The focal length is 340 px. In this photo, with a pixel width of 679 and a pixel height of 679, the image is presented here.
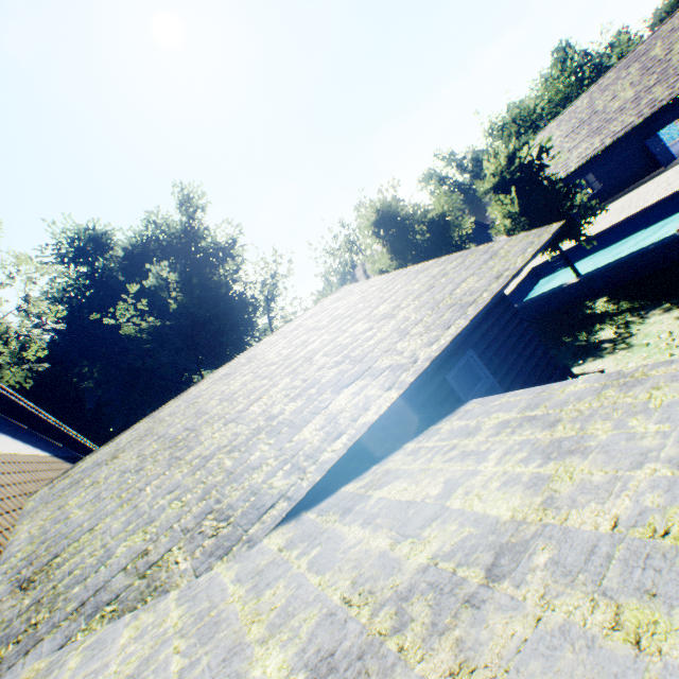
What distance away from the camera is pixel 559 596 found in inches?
43.2

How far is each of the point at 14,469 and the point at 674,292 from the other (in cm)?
1677

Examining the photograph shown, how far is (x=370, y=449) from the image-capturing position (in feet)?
13.1

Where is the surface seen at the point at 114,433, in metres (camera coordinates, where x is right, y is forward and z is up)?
(-23.89, 35.97, -9.95)

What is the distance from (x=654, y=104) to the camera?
2222 centimetres

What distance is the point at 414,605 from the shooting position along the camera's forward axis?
1369 millimetres

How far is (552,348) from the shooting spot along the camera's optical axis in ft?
35.1

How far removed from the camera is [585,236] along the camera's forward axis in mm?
12641

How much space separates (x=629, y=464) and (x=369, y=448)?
279cm

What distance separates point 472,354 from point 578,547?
6087 millimetres

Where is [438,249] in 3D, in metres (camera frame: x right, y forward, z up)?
(4.87, 16.66, 4.40)

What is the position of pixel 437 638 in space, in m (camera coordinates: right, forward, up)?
(0.34, 1.17, -1.03)

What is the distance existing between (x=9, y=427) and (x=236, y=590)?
36.9 feet

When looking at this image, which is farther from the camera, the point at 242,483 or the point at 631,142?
the point at 631,142

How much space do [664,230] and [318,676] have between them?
80.2 ft

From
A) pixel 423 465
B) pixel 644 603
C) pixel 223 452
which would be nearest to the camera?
pixel 644 603

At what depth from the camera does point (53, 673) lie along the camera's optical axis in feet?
8.08

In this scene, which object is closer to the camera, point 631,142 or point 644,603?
point 644,603

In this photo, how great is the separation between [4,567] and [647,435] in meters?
7.56

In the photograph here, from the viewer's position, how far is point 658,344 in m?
7.50

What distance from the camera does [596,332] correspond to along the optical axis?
973 cm

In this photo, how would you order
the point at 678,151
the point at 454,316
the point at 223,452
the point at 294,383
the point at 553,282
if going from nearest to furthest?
1. the point at 223,452
2. the point at 454,316
3. the point at 294,383
4. the point at 553,282
5. the point at 678,151

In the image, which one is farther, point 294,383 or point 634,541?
point 294,383
